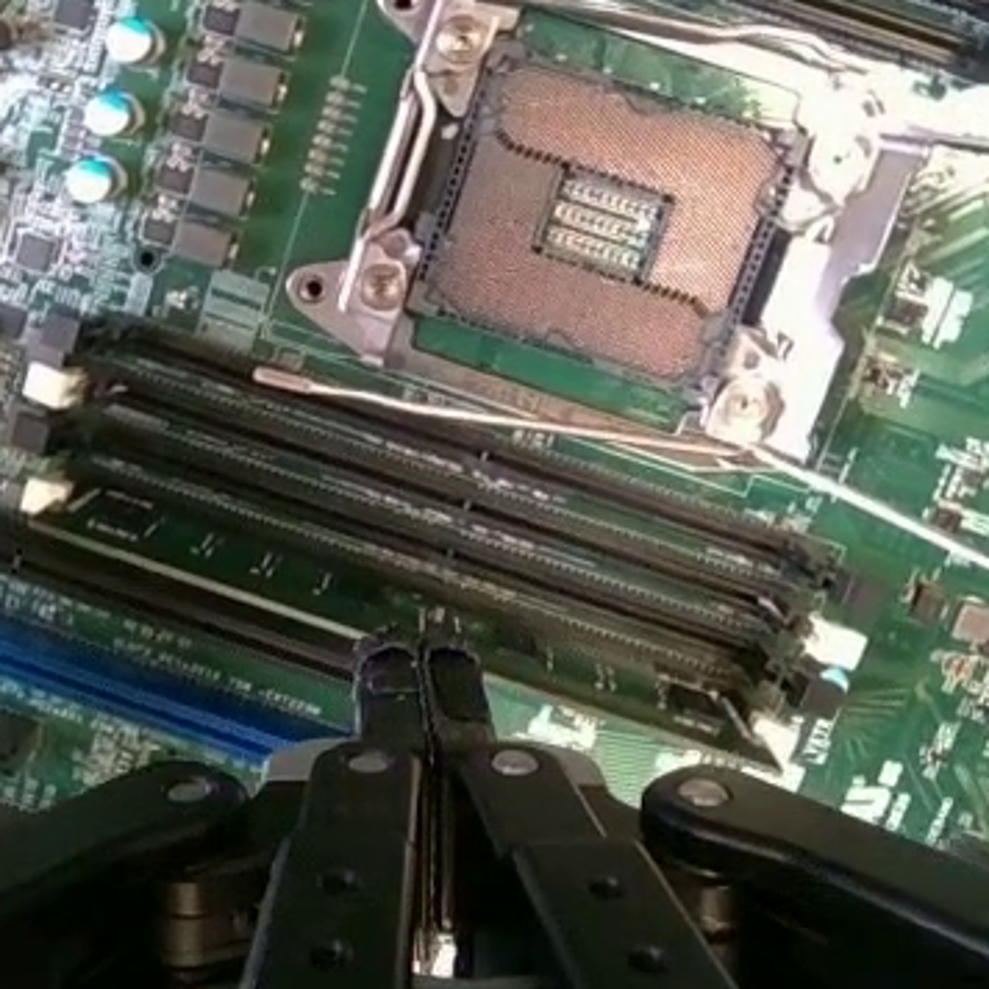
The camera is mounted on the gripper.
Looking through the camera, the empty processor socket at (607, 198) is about 19.9 cm away.
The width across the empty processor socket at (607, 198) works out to 5.8 cm.
